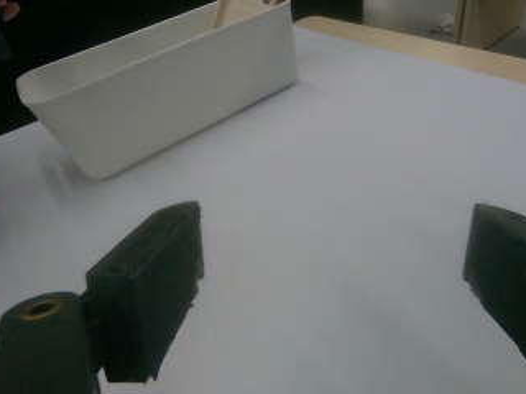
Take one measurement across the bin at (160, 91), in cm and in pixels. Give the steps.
True size ≈ 26.0 cm
Edge pixels: (49, 131), (292, 39)
Size in pixels = √((292 - 49)² + (131 - 39)²) = 260 px
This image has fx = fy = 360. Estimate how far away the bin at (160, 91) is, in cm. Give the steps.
Distance = focal length · true size / size in pixels = 360 · 26.0 / 260 = 36.0 cm
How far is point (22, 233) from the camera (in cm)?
32.1
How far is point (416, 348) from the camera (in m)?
0.195
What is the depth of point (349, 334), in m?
0.208
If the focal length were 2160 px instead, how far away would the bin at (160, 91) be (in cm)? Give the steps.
Distance = focal length · true size / size in pixels = 2160 · 26.0 / 260 = 216.0 cm
